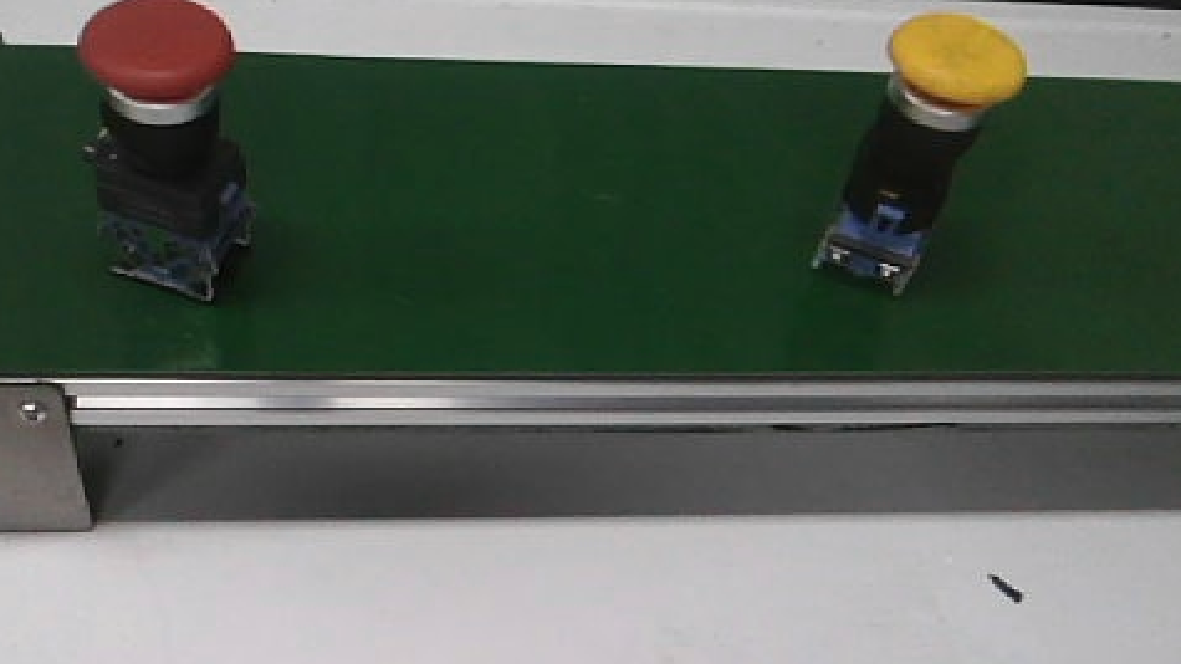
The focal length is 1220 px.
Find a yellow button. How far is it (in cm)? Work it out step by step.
Location: (960, 60)
Edge pixels: (893, 59), (1025, 59)
Size in pixels = 1025 - 893 = 132 px
Actual size ≈ 3.6 cm
Distance from the camera = focal length * actual size / size in pixels = 1220 * 3.6 / 132 = 33.3 cm
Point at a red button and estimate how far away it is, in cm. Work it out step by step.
Location: (160, 48)
Edge pixels: (78, 48), (232, 48)
Size in pixels = 232 - 78 = 154 px
Actual size ≈ 3.7 cm
Distance from the camera = focal length * actual size / size in pixels = 1220 * 3.7 / 154 = 29.3 cm
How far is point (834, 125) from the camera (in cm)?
43.3
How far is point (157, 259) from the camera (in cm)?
34.7
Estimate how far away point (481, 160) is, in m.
0.405
